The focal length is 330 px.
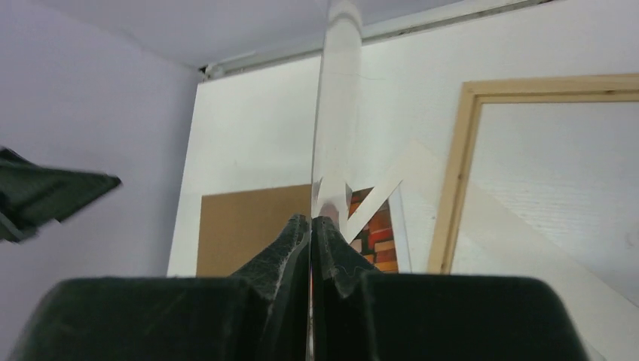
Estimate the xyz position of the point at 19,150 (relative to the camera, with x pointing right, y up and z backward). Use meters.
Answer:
(-0.521, 0.051, -0.567)

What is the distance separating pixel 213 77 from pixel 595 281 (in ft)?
2.498

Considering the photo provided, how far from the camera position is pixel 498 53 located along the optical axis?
37.3cm

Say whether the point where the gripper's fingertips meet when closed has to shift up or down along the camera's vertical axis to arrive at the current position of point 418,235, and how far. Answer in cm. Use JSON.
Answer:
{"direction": "down", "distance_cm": 5.0}

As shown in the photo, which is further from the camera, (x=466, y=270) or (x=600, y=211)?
(x=466, y=270)

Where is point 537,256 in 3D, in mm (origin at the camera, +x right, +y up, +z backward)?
(219, -76, -321)

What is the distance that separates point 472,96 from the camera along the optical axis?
1.230ft

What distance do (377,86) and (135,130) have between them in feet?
1.787

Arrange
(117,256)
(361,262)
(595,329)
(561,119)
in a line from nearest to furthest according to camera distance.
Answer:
(361,262)
(595,329)
(561,119)
(117,256)

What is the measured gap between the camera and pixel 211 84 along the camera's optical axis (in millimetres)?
754

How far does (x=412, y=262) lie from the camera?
0.399 m

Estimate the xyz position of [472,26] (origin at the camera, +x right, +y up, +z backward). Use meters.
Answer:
(0.191, 0.188, -0.397)

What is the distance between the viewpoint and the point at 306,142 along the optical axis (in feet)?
1.771

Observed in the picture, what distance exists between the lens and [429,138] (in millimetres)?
410

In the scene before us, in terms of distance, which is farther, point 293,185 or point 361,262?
point 293,185

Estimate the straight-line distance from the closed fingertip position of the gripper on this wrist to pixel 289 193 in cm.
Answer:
39.6

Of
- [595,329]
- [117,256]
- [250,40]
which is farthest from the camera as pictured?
[117,256]

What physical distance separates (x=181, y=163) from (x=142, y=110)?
0.150 m

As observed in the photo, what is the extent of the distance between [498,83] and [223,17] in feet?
1.458

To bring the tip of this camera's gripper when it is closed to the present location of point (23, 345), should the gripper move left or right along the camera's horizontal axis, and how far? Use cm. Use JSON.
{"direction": "left", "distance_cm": 2.4}

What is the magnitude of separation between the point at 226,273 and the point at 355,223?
0.296 m

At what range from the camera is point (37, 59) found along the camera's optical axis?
0.577 meters

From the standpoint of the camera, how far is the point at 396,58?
1.503 feet

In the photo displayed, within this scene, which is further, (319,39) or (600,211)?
(319,39)

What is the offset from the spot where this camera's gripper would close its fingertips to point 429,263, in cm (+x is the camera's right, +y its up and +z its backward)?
(13.5, -8.0, -23.4)

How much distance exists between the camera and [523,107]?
349mm

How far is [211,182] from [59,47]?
37.0 centimetres
